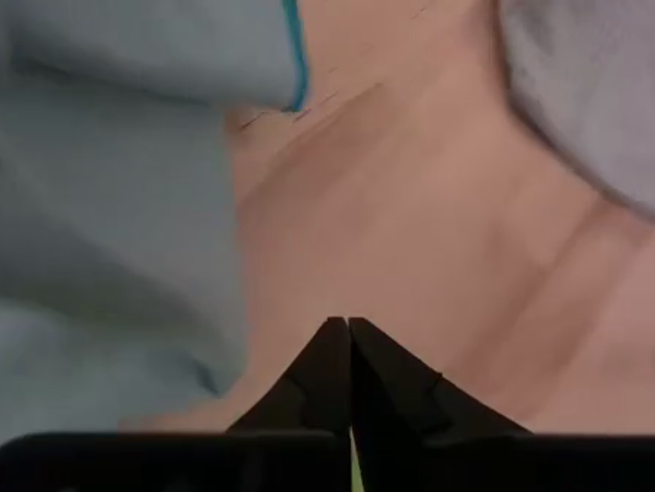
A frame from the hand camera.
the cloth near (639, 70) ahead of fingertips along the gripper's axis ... 0.21 m
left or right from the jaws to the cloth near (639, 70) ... Right
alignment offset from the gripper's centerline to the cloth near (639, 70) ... Right 0.19 m, up 0.07 m
